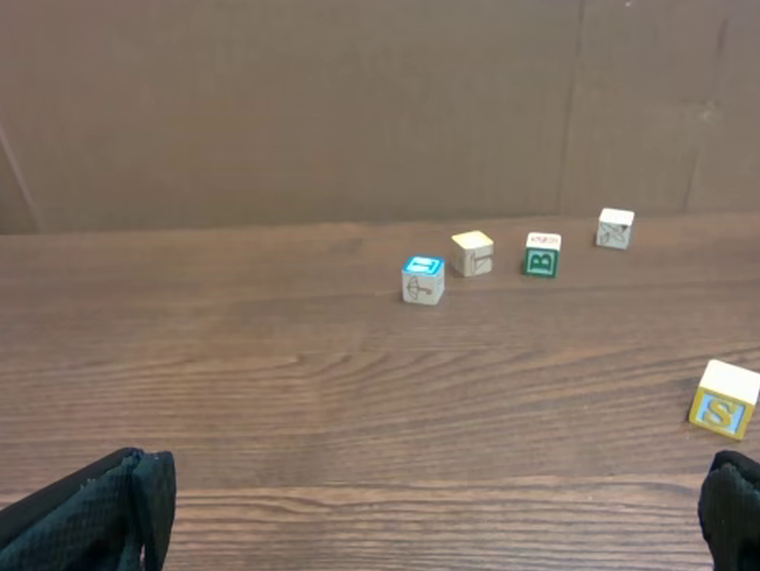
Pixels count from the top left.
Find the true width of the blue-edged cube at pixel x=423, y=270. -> Around 35 mm, I'd say.
